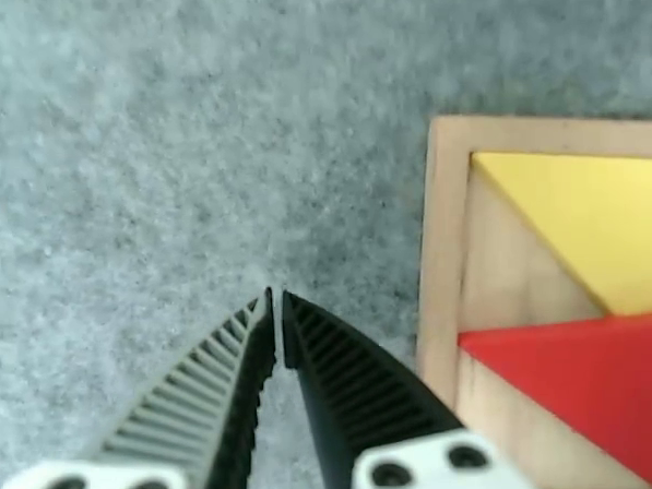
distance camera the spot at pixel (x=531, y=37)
143 mm
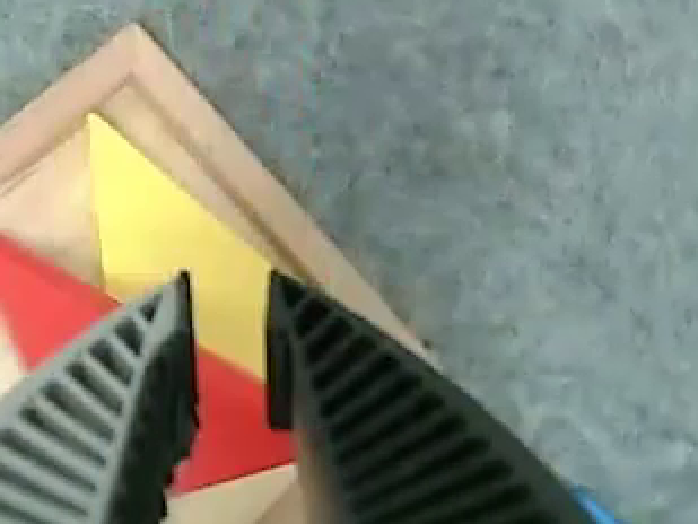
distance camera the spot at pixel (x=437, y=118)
267 mm
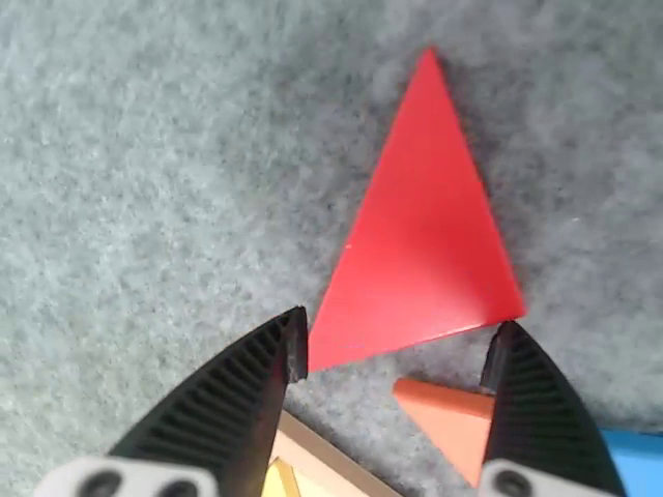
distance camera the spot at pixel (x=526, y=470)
75 mm
